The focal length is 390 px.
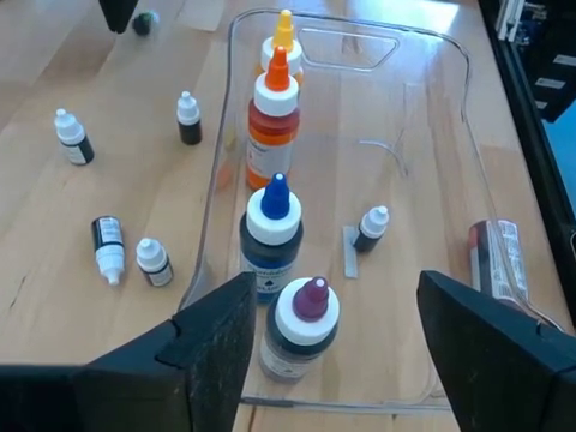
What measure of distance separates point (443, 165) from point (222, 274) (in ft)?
0.749

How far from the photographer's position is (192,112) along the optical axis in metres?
0.313

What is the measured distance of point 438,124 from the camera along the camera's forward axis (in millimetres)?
393

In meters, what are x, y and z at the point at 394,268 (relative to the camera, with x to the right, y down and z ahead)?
(0.082, 0.040, 0.297)

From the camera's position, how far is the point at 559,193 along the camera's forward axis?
1.172 ft

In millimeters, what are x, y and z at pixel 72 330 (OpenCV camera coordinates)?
(-137, 73, 245)

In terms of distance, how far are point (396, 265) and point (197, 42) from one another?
1.022 feet

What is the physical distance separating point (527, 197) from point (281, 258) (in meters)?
0.271

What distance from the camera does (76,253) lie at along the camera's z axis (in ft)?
0.896

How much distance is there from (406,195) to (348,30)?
0.790 feet

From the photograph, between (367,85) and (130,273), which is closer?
(130,273)

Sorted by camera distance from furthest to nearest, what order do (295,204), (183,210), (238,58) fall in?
(238,58) → (183,210) → (295,204)

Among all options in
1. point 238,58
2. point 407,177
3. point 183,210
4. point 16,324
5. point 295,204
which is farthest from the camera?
point 238,58

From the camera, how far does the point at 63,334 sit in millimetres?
244

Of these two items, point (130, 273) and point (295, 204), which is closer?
point (295, 204)

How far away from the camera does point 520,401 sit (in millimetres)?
62

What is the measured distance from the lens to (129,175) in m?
0.314

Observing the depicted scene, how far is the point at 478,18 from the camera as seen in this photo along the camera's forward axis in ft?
1.705

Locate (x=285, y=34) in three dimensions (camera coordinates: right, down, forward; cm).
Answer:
(-0.2, -11.9, 25.5)

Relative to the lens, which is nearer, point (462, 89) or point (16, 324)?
point (16, 324)

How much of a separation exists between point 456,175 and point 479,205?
35 millimetres

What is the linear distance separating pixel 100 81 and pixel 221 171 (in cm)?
15.7

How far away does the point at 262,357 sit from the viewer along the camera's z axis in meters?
0.226
